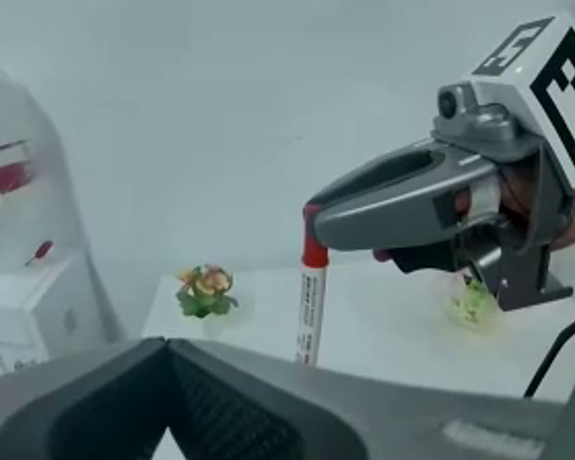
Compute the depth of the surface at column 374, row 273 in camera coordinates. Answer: 776 mm.
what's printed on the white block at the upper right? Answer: It has black, blocky square patterns like fiducial tags.
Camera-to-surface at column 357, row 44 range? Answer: 661 mm.
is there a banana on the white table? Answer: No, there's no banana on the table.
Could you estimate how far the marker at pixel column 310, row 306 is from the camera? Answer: 202 mm.
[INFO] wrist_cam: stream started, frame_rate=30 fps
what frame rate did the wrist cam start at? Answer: The wrist cam started at 30 fps.
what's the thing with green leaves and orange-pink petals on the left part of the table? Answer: It looks like a small succulent-style plant, possibly artificial.
